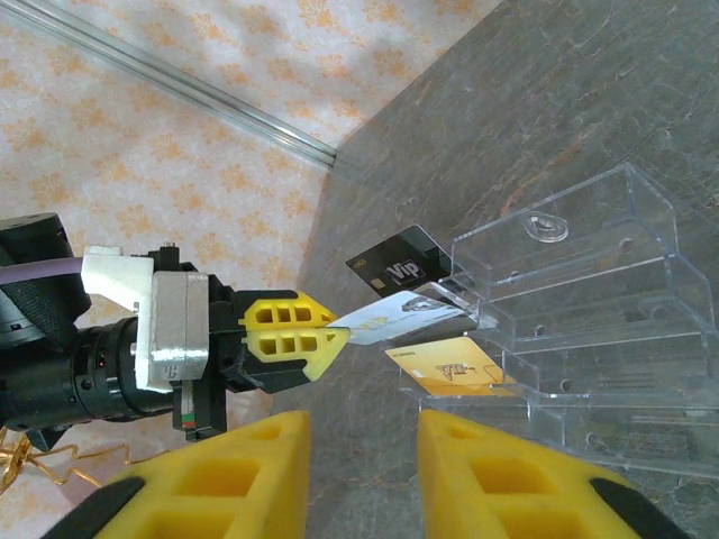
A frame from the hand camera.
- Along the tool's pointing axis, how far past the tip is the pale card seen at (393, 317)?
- 0.156 m.
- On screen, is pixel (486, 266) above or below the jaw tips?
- Above.
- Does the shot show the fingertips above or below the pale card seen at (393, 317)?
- Below.
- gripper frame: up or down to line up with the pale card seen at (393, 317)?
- Down.
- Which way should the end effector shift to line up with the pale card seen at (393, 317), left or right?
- Right.
